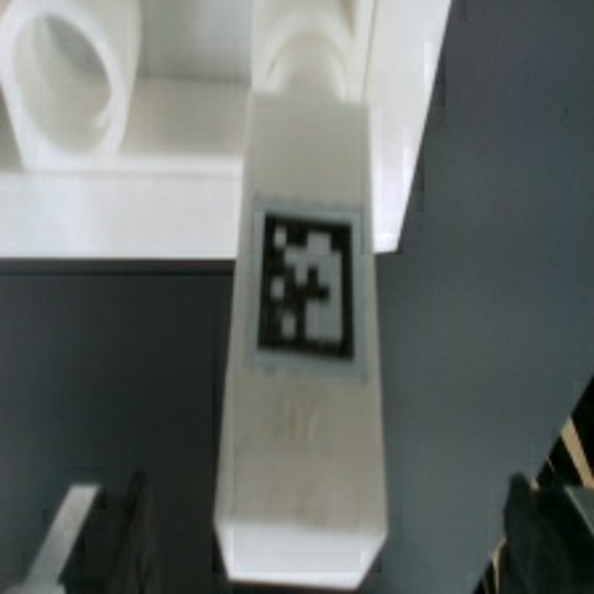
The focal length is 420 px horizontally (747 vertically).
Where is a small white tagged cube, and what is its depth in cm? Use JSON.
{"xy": [300, 486], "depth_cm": 8.3}
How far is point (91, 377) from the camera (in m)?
0.213
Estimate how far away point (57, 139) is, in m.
0.128
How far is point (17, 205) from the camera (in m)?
0.132
